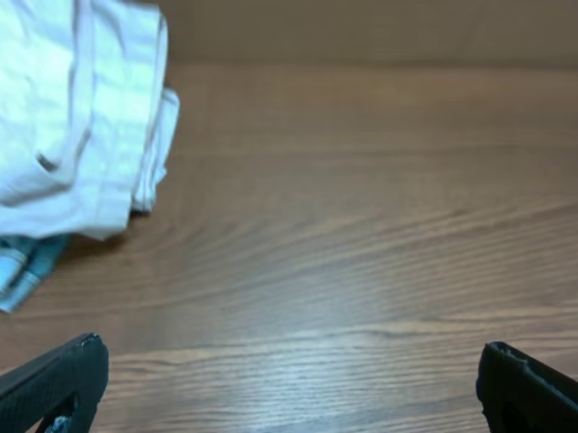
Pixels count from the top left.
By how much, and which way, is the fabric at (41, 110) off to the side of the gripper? left 0.217 m
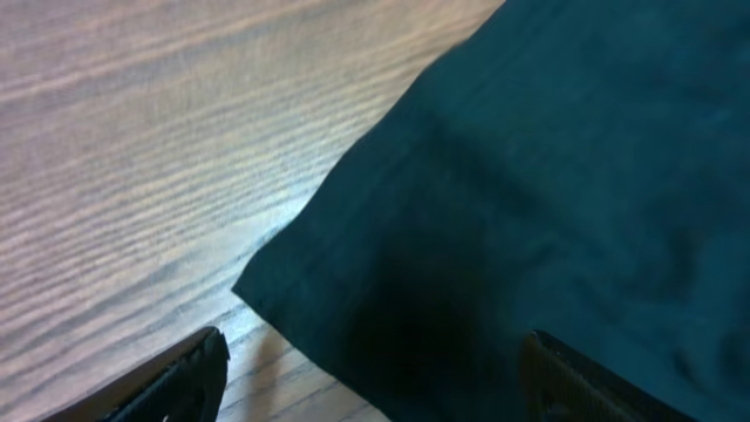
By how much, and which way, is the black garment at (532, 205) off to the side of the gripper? right 0.063 m
